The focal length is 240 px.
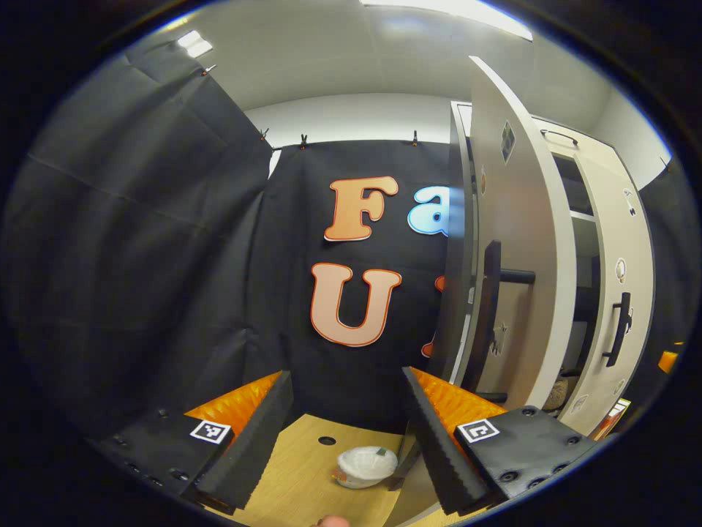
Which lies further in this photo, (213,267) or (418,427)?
(213,267)

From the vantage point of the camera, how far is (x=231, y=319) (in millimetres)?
765

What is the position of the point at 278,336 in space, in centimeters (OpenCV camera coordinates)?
(-29.4, 33.4, 87.5)

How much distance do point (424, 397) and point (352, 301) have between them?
0.731 m

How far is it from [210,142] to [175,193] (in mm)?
252

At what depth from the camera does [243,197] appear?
819mm

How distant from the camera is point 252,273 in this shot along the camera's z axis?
0.874m

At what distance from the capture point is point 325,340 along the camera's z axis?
836mm

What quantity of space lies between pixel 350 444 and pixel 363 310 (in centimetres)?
61.8

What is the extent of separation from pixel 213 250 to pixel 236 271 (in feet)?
0.469

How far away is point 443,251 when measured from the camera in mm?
793

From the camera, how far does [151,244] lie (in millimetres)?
438

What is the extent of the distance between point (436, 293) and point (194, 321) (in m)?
0.820

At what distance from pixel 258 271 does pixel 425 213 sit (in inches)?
27.39

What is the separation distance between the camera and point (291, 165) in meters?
1.018

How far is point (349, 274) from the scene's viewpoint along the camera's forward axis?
84.4cm

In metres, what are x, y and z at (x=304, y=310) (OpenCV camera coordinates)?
(-0.178, 0.206, 0.873)

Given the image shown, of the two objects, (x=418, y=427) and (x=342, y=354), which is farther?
(x=342, y=354)

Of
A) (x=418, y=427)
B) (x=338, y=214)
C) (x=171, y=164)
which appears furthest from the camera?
(x=338, y=214)

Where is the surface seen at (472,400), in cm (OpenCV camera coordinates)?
(6.3, 7.9, 8.9)

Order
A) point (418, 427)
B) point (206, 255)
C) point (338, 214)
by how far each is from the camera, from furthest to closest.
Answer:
point (338, 214) > point (206, 255) > point (418, 427)

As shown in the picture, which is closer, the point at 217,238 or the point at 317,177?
the point at 217,238

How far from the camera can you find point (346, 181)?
37.20 inches
